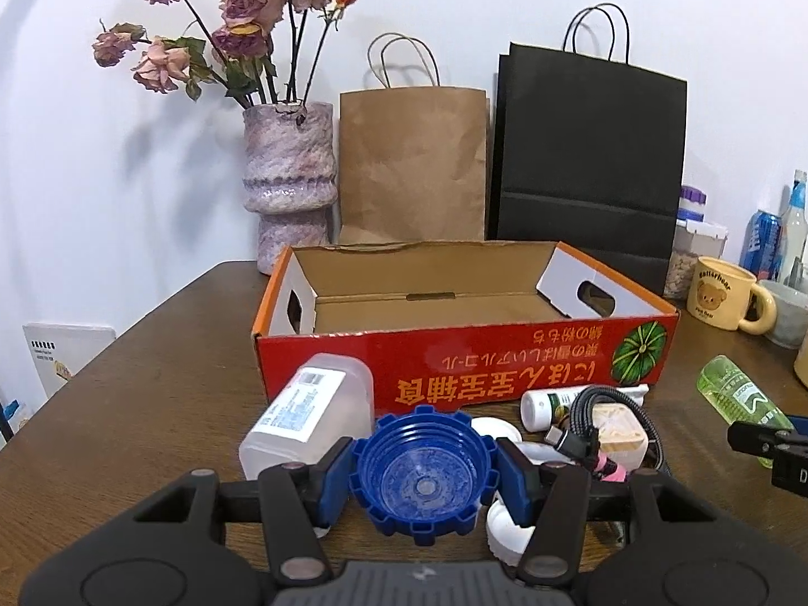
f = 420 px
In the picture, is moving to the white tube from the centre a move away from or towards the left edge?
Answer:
away from
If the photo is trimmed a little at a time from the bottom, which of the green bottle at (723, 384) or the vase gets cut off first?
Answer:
the green bottle
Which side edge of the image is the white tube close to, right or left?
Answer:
right
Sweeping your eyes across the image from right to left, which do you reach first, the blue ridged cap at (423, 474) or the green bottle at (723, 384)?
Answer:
the green bottle
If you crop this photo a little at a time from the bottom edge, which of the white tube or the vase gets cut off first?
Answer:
the white tube
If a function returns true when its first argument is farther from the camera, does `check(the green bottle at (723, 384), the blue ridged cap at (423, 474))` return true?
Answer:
yes
